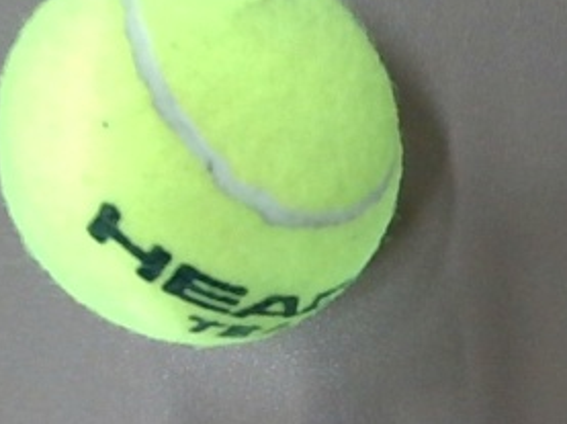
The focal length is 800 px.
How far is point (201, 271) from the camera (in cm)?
11.0
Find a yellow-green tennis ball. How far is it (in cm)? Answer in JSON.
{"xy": [195, 117], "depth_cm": 10.3}
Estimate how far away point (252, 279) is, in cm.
11.3
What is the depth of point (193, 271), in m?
0.110
